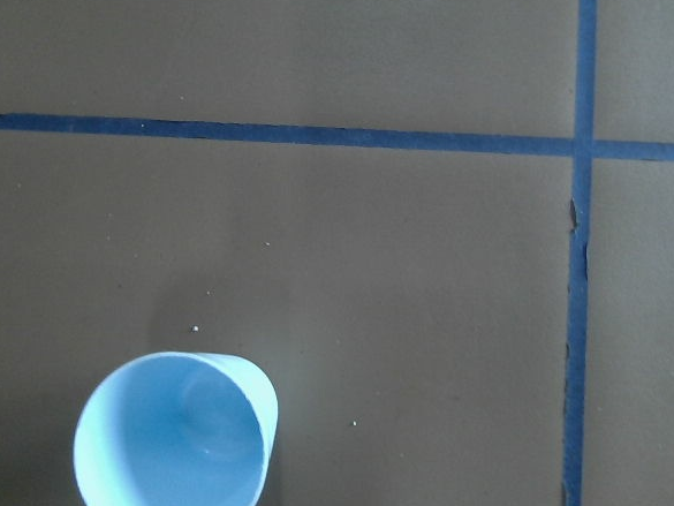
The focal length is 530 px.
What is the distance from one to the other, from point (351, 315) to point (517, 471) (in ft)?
0.39

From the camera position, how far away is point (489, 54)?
29.2 centimetres

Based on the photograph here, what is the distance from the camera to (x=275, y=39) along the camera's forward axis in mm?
300

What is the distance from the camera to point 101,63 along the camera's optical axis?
30.6 cm

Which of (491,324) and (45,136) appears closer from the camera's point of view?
(491,324)

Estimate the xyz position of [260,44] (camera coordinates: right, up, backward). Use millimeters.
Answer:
(-43, 117, -300)

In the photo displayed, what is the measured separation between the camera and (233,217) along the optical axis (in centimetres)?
29.5

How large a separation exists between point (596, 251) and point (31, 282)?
31.0 cm

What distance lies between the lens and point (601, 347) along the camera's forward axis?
0.28m

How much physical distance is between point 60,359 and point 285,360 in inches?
4.92

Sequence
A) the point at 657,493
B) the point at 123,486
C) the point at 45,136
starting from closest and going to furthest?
the point at 123,486 → the point at 657,493 → the point at 45,136

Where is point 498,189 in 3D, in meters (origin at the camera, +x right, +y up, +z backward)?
(0.087, 0.034, -0.287)

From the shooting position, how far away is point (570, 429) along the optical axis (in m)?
0.28

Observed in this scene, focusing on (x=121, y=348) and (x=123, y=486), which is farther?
(x=121, y=348)

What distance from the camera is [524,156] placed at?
0.942 feet

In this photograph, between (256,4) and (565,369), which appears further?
(256,4)

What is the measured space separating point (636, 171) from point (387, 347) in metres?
0.16

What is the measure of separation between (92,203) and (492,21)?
9.60 inches

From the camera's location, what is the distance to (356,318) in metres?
0.29

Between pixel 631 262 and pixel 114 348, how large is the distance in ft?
0.93

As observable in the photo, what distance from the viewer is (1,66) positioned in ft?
1.02

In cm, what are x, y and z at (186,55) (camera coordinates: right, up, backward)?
(-8.5, 11.1, -30.3)

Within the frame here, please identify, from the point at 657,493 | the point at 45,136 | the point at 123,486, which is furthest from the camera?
the point at 45,136
